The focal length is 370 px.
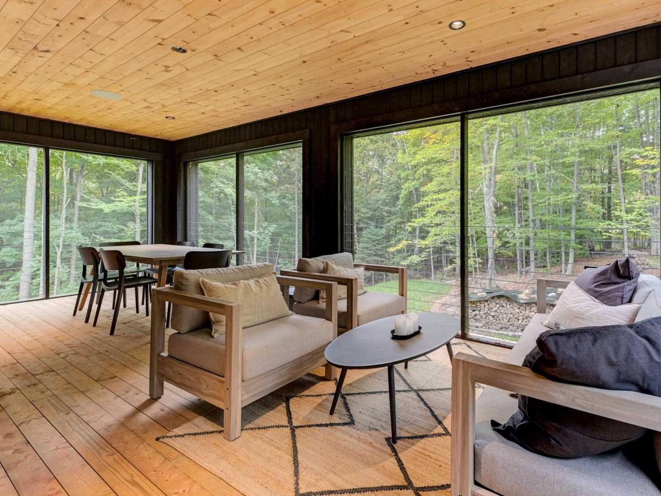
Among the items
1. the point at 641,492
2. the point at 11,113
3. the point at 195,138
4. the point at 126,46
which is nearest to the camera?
the point at 641,492

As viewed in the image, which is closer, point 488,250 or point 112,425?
point 112,425

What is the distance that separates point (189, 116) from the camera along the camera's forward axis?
4.93 m

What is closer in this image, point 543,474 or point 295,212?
point 543,474

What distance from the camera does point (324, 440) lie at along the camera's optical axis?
193cm

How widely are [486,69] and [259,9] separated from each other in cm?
206

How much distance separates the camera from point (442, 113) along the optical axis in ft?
11.7

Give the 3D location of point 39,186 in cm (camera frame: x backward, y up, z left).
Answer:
(-514, 86, 405)

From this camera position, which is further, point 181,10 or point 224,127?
point 224,127

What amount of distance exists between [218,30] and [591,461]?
312cm

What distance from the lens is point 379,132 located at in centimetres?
411

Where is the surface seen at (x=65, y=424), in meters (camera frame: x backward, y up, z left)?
(-2.05, -0.98, 1.47)

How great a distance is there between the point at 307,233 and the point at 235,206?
151cm

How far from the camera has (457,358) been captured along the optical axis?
4.00ft

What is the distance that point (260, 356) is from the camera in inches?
79.1

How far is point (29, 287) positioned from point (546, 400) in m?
6.27

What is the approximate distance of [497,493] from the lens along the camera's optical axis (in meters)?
1.12

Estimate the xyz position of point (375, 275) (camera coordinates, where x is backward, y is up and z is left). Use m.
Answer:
(-4.19, -0.31, -0.51)

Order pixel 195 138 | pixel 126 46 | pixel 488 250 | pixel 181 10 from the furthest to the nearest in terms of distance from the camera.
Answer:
pixel 195 138 > pixel 488 250 > pixel 126 46 > pixel 181 10

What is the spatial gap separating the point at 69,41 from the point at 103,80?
0.83 m

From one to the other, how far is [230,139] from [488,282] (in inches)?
161

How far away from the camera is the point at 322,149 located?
4.48m

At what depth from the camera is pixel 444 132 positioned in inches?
145
